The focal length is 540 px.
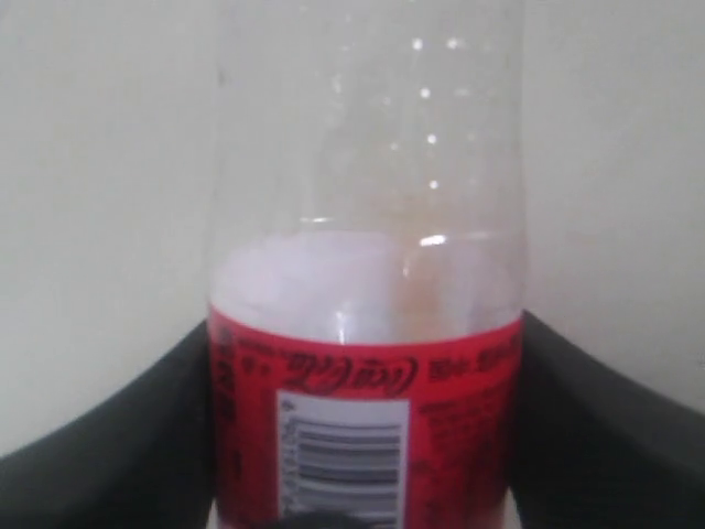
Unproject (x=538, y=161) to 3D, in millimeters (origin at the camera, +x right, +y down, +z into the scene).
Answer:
(54, -23, 156)

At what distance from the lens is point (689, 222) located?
138 millimetres

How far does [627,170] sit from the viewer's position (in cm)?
14.4

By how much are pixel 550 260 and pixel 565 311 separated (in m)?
0.015

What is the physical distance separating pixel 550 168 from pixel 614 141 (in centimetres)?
1.7

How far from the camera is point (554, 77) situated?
151 mm

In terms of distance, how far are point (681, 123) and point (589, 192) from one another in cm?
2.7

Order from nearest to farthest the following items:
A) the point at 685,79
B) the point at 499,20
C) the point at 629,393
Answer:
the point at 629,393 < the point at 685,79 < the point at 499,20

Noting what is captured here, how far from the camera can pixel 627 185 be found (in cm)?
14.5

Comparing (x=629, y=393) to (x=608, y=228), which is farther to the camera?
(x=608, y=228)

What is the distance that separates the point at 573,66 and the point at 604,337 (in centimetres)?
7.5

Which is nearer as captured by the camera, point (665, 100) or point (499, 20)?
point (665, 100)

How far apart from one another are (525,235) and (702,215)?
1.70 inches

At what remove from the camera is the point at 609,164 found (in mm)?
146

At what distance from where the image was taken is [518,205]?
160 mm

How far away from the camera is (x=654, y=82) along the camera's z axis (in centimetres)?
13.8

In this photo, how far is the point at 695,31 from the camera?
13.2 cm

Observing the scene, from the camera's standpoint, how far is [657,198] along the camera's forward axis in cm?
14.1

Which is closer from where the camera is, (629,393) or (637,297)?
(629,393)

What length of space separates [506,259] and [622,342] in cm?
3.8

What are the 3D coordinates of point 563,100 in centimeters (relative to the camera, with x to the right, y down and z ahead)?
(5.9, -3.8, 15.1)

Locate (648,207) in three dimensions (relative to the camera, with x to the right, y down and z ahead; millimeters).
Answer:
(78, -8, 143)

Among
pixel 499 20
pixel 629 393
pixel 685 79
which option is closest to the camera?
pixel 629 393
